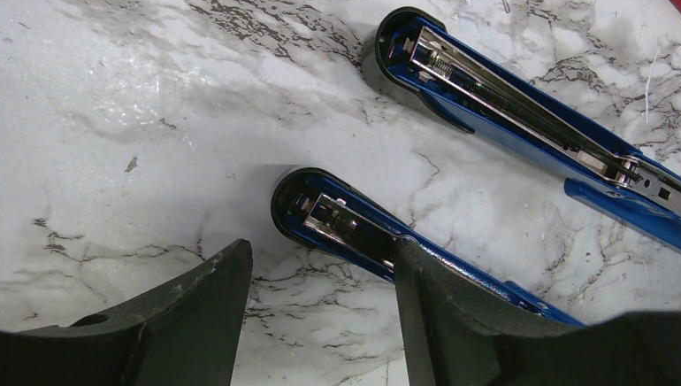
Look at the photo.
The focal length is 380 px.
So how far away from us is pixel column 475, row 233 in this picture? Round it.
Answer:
0.19 metres
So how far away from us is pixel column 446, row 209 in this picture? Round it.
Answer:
0.18 metres
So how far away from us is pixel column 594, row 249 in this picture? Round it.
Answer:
0.22 metres
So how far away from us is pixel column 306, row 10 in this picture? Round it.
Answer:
0.15 metres
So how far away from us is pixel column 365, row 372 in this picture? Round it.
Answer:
0.19 metres
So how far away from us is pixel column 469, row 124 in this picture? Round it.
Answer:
0.16 metres
